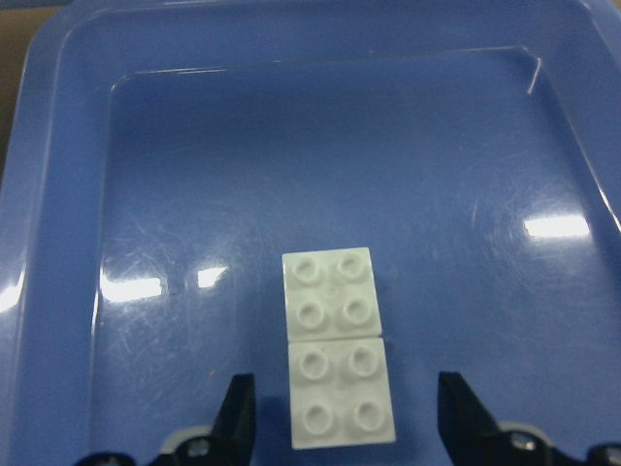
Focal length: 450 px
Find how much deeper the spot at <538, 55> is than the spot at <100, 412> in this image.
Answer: Around 0.079 m.
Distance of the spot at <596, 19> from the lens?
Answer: Around 0.211 m.
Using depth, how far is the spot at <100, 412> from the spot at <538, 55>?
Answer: Around 0.258 m.
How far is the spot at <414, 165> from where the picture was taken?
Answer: Around 0.205 m.
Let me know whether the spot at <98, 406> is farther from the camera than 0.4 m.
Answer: No.
